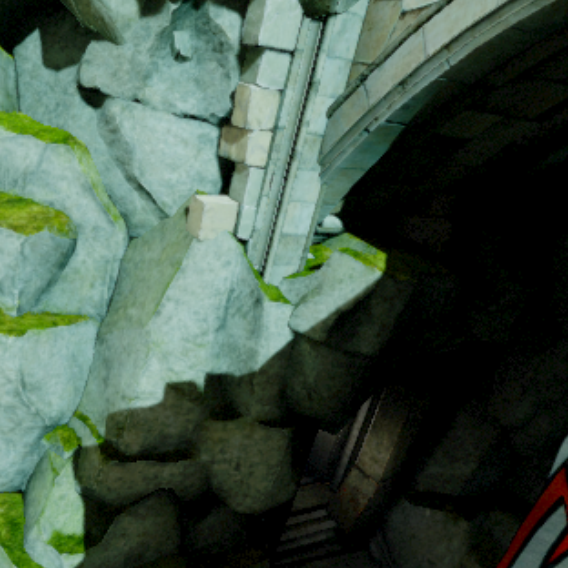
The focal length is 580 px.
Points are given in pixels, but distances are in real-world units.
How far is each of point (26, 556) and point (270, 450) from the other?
12.0 feet

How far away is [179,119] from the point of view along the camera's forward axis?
7.31m

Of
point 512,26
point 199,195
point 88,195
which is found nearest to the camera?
point 512,26

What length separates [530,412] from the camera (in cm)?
1074

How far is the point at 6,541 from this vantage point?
23.3 feet

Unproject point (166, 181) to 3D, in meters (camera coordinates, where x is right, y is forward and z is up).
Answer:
(-1.54, 7.47, 1.28)

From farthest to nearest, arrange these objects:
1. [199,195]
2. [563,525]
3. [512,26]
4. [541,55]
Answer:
[199,195] > [541,55] > [512,26] > [563,525]

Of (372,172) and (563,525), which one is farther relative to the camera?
(372,172)

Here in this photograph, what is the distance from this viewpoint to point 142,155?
735cm

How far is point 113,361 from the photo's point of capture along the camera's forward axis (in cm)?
752

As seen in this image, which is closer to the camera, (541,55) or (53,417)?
(541,55)

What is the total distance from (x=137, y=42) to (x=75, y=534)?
6.24m

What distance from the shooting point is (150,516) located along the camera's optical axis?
7.45 meters

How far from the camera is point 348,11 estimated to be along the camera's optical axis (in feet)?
22.2

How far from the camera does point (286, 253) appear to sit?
299 inches

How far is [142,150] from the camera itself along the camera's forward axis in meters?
7.34

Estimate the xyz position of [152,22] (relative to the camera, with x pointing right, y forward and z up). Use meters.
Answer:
(-1.54, 6.80, 2.90)

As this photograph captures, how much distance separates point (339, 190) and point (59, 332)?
4.02 m

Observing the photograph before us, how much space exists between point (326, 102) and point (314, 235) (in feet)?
6.18

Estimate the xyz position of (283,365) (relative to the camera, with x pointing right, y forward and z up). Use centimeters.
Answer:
(-6, 770, -109)

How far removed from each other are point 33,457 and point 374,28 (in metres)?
6.92

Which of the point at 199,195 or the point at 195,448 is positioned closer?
the point at 199,195

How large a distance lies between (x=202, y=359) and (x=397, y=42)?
4.12 metres
